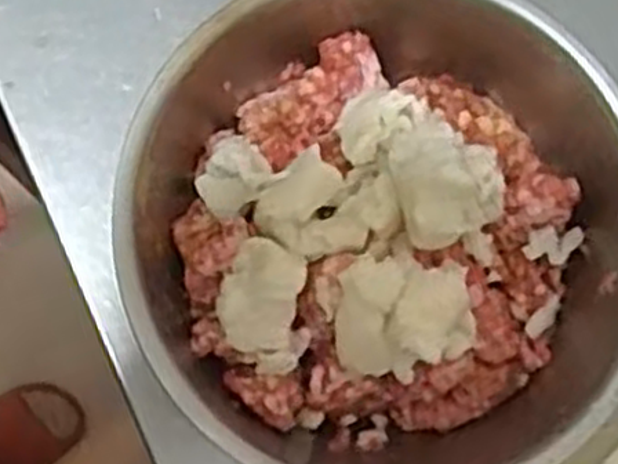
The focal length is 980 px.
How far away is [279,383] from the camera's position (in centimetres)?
49.1

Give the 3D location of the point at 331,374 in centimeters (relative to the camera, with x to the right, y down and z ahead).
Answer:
(1.1, 7.1, 50.5)

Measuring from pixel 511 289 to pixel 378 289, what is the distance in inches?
3.56

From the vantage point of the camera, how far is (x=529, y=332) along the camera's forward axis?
513 millimetres

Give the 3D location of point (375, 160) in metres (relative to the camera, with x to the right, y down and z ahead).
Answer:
(0.033, -0.035, 0.487)

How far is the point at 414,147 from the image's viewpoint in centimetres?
46.7

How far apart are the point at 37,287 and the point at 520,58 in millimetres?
883

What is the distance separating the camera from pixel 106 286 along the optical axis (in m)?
0.556

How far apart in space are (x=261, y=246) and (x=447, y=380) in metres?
0.113

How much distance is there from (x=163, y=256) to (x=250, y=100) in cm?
10.1

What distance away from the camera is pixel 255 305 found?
1.544ft

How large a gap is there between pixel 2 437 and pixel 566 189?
0.970 meters

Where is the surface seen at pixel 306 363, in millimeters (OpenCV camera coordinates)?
(-2, 66, 507)

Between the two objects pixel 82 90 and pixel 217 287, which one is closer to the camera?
pixel 217 287

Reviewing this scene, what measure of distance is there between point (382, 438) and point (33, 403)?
84.6cm

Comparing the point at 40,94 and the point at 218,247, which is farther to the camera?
the point at 40,94

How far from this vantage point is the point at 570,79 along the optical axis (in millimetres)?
520

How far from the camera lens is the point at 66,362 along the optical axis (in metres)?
1.264

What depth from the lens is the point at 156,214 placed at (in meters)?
0.501

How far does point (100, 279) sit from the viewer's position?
1.823 feet
